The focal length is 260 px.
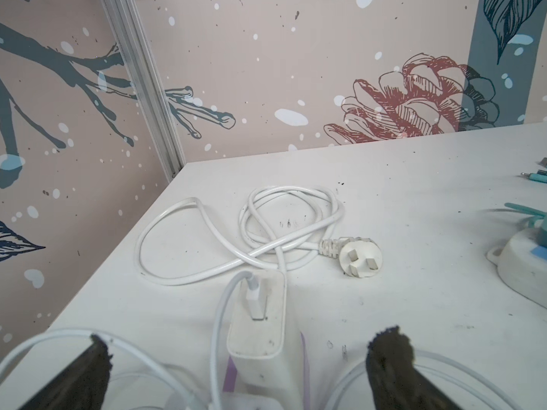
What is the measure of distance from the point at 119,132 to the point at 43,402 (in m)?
0.47

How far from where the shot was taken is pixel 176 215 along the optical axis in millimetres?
373

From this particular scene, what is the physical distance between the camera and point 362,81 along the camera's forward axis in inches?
18.90

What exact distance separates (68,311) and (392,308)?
315 mm

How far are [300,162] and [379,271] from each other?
247mm

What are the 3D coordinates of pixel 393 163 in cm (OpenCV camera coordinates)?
(17.1, -5.7, 40.8)

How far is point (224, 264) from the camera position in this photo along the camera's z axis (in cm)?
26.0

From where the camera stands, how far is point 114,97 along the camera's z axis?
421 mm

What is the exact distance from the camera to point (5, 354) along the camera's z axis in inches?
9.63

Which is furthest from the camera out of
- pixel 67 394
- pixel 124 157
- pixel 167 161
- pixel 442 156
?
pixel 167 161

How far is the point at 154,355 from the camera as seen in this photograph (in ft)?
0.66

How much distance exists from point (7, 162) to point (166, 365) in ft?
0.93

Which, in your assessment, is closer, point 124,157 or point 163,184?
point 124,157

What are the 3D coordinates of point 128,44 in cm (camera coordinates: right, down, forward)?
(-26.8, -27.8, 43.9)

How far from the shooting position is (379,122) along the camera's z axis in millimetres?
508

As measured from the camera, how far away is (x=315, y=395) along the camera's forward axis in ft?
0.57

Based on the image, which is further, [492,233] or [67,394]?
[492,233]
